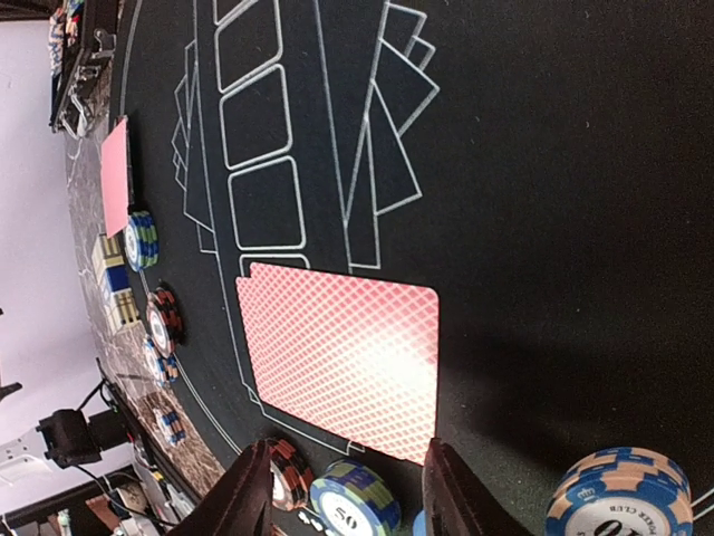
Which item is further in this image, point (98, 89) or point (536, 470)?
point (98, 89)

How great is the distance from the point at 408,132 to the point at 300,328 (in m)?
0.084

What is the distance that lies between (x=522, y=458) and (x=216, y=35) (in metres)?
0.203

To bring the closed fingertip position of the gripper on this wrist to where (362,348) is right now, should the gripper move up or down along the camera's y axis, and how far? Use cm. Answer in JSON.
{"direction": "up", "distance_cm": 2.5}

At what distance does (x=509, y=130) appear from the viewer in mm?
79

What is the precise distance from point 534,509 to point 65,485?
37.44 inches

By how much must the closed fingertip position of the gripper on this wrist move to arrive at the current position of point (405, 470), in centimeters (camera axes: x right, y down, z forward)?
(2.1, 2.1, 3.0)

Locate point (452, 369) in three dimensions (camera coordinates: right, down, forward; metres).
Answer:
(0.030, 0.028, 0.103)

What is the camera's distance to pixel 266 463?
0.089 metres

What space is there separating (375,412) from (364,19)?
128mm

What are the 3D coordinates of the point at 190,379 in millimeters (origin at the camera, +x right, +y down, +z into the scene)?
(-112, 79, 250)

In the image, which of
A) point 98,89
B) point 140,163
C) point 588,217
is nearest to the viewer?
point 588,217

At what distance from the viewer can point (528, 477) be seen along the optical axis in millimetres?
91

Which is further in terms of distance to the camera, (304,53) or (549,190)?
(304,53)

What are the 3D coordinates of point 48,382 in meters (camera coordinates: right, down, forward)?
(-0.598, 0.228, 0.581)

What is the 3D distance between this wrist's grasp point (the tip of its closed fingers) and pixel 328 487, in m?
0.049

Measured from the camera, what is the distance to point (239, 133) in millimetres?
148

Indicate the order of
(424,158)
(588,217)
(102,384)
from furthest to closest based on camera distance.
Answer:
(102,384) > (424,158) > (588,217)

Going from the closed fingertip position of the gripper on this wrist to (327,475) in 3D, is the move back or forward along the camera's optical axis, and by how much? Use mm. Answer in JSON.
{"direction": "forward", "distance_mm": 41}

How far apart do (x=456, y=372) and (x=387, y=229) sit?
4.5 centimetres

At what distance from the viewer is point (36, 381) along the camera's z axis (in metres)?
0.561

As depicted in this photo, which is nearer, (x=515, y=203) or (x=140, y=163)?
(x=515, y=203)

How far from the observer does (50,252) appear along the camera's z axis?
0.578 metres

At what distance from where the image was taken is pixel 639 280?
65 millimetres

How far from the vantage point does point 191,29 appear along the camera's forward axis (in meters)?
0.163

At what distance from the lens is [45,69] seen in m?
0.510

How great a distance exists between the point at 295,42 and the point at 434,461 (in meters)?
0.136
